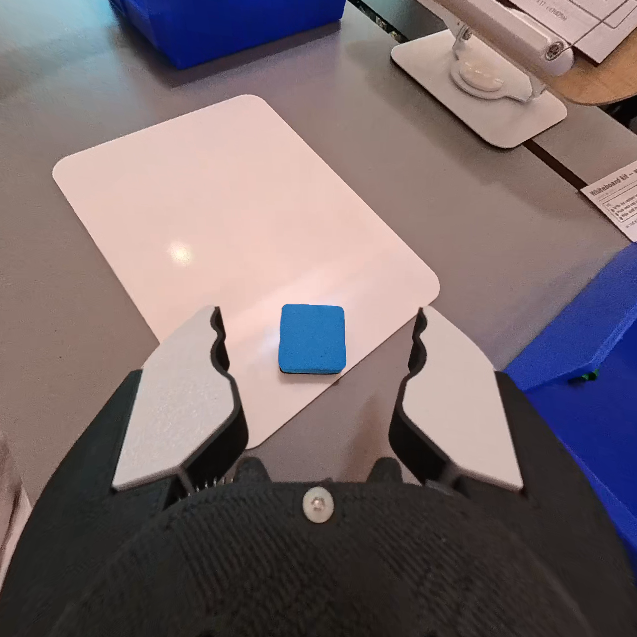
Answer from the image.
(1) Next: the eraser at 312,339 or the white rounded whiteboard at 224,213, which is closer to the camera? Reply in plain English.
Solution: When the eraser at 312,339 and the white rounded whiteboard at 224,213 are compared by distance to the camera, the closer is the eraser.
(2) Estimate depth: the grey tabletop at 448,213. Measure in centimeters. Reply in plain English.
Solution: Relative to the camera, the grey tabletop at 448,213 sits at a depth of 28.7 cm.
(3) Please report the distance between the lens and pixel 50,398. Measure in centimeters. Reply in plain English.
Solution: The distance between the lens and pixel 50,398 is 18.5 cm.
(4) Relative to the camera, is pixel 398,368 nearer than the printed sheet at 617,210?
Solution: yes
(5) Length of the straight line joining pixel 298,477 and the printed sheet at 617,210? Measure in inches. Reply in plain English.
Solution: From pixel 298,477 to the printed sheet at 617,210 it is 18.0 in.
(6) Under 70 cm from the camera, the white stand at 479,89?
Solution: yes
